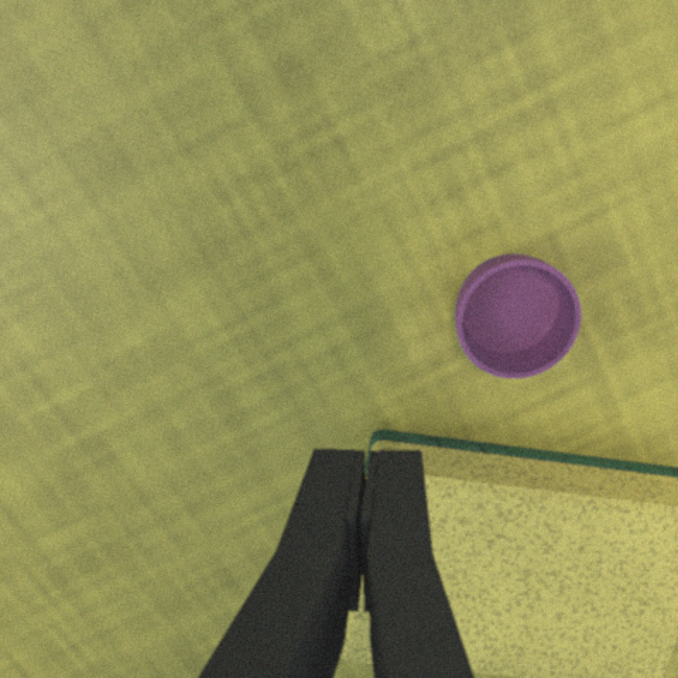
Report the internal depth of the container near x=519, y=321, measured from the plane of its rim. About 1.2 centimeters.
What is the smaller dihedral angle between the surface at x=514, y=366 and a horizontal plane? About 84 deg.
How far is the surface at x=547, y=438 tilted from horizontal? About 0 deg.
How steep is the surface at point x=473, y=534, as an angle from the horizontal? About 0 deg.
